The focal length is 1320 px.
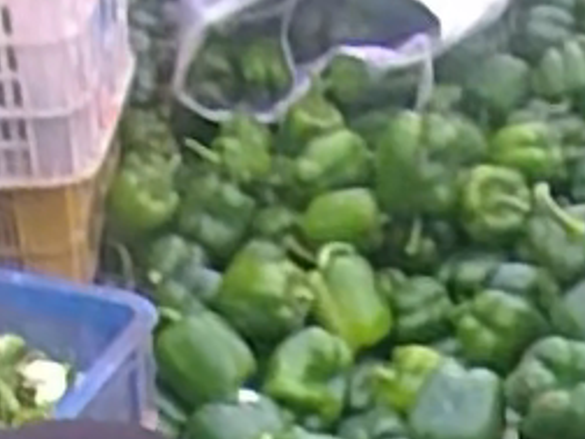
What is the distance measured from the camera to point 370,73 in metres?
1.577

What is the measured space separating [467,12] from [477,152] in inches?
7.52

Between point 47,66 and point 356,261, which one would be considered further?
point 356,261

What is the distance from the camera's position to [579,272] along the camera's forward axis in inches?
45.26

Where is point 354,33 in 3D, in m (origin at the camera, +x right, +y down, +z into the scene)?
(0.074, -0.226, 1.626)

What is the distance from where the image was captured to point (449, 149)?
138.4 centimetres

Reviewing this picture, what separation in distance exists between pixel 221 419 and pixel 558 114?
615 millimetres

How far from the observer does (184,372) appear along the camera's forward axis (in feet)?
4.219

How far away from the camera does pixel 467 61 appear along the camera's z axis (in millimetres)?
1630

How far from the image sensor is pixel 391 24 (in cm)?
159.2

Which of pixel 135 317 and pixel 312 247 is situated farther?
pixel 312 247

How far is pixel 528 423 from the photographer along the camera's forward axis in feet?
3.489

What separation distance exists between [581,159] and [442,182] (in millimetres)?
201

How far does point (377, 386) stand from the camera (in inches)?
50.46

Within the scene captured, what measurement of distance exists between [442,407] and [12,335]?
0.358 metres

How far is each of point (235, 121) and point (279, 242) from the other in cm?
30.6

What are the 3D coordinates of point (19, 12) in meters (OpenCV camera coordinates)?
(-0.243, -0.184, 1.161)

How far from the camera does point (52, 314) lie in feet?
3.544

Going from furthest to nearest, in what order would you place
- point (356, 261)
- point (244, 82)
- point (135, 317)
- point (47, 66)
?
1. point (244, 82)
2. point (356, 261)
3. point (47, 66)
4. point (135, 317)

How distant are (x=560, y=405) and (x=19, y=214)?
602mm

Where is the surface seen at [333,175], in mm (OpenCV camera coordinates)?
(43, -48, 1445)

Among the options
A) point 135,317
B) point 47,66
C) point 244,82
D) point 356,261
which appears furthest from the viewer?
point 244,82

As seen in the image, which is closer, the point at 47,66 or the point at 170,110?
the point at 47,66
